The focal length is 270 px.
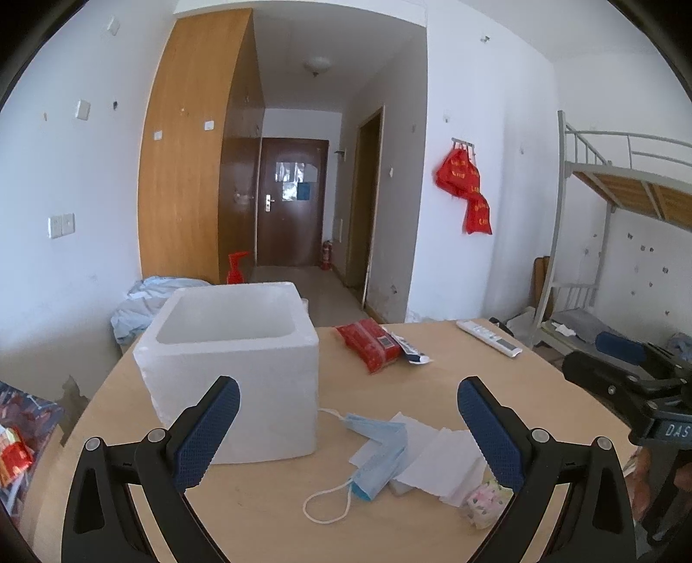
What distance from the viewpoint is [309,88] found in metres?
2.503

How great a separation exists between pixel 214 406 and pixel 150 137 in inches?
74.05

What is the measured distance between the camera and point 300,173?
3615 millimetres

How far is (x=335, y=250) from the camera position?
3.841 m

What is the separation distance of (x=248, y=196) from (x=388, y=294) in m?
1.885

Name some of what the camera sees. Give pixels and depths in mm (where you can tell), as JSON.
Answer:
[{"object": "flowered tissue pack", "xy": [487, 497], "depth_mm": 205}, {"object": "white foam box", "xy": [243, 368], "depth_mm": 208}, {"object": "bunk bed", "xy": [626, 181]}]

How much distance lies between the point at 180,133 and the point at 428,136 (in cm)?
156.6

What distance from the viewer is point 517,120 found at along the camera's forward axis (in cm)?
149.0

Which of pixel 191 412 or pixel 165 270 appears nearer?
pixel 191 412

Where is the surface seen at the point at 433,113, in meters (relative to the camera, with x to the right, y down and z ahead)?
(0.565, -1.239, 1.365)

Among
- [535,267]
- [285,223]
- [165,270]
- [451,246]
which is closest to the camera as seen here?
[165,270]

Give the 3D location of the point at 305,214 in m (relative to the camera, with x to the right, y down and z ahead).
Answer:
(-0.626, -1.328, 3.863)

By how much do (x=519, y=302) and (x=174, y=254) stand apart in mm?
2825

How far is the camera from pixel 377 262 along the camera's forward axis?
7.700 feet

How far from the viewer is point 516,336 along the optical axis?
1750mm

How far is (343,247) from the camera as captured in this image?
342.0 centimetres

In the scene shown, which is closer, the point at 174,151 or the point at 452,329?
the point at 452,329

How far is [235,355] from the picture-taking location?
7.94 inches
